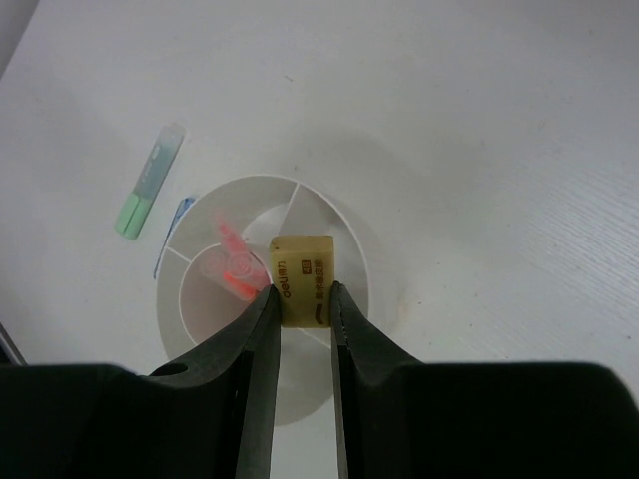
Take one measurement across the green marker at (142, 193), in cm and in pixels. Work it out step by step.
Real span ~ 12.2 cm
Edges: (122, 236), (175, 124)
Apparent span = sqrt((175 - 122)**2 + (236 - 124)**2) = 124 px
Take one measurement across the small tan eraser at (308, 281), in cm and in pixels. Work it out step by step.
Real span ~ 2.1 cm
Edges: (274, 281), (332, 281)
Apparent span = 332 - 274 = 58 px
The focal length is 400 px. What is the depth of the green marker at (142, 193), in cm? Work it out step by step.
Distance = focal length * real span / apparent span = 400 * 12.2 / 124 = 39.4 cm
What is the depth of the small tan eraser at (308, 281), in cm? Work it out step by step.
Distance = focal length * real span / apparent span = 400 * 2.1 / 58 = 14.5 cm
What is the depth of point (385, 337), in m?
0.09
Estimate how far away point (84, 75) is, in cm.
45.2
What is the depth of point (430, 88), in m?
0.29
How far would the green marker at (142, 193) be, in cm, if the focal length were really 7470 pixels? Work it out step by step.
Distance = focal length * real span / apparent span = 7470 * 12.2 / 124 = 735.0 cm
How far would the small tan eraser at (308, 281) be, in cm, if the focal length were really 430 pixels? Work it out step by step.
Distance = focal length * real span / apparent span = 430 * 2.1 / 58 = 15.6 cm
